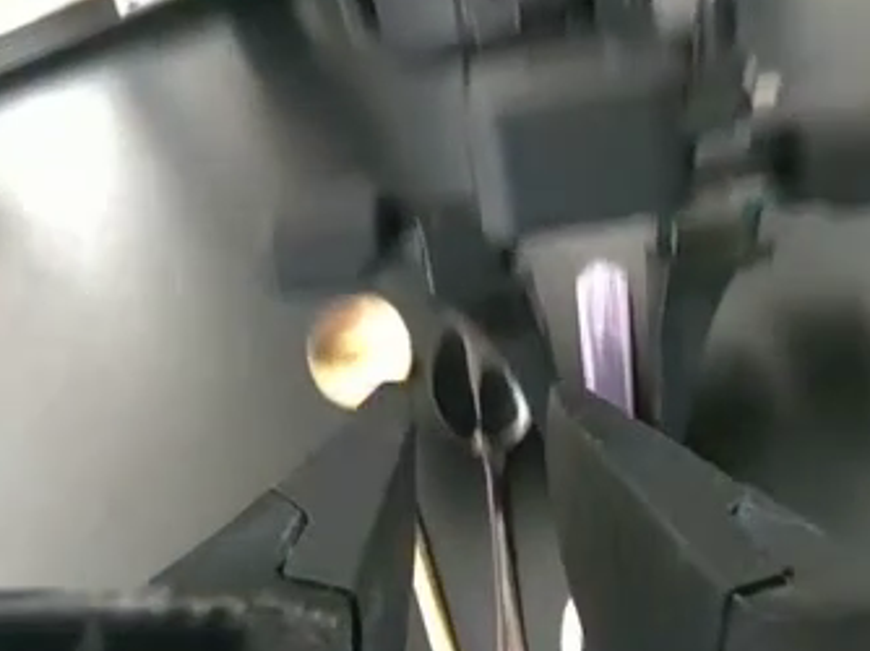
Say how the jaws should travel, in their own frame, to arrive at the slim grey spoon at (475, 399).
13 mm to the right, 82 mm down, 155 mm forward
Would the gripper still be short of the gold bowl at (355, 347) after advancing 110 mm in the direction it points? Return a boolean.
True
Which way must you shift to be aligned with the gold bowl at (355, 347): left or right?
left
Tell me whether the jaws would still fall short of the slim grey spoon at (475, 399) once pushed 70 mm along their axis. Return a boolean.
True
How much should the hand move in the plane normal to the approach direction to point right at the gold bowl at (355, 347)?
30 mm to the left, 81 mm down
